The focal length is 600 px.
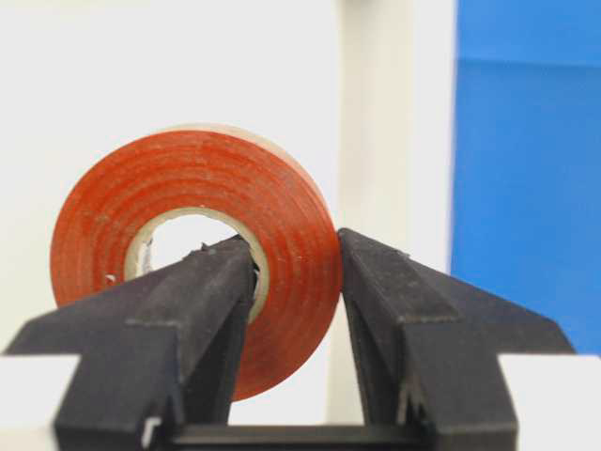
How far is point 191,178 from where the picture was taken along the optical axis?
0.141 metres

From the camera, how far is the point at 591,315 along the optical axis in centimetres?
25.2

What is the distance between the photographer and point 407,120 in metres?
0.228

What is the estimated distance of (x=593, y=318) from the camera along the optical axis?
251 millimetres

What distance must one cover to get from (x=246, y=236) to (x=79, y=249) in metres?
0.041

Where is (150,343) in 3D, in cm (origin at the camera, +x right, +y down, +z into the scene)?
(-2.1, 1.8, 8.8)

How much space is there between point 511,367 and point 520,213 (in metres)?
0.191

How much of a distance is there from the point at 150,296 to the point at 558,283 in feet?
0.665

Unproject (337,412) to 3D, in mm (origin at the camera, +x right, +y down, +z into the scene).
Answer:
(20, 81, 252)

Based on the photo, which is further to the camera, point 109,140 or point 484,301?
point 109,140

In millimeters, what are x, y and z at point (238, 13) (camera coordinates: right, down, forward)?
(-23, -92, 263)

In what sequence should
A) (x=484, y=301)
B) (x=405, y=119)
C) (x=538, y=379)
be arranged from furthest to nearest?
(x=405, y=119), (x=484, y=301), (x=538, y=379)

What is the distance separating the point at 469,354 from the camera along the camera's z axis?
0.086m

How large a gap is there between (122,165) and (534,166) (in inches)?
7.19

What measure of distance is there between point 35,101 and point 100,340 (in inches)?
8.27

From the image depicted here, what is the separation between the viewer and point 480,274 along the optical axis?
0.838 feet

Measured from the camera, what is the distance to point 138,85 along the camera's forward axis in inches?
10.40

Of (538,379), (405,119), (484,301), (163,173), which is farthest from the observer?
(405,119)

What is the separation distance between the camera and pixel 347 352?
0.252 meters

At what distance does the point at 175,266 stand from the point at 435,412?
0.069m

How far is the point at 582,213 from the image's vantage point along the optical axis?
0.252 meters

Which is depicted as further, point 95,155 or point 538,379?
point 95,155
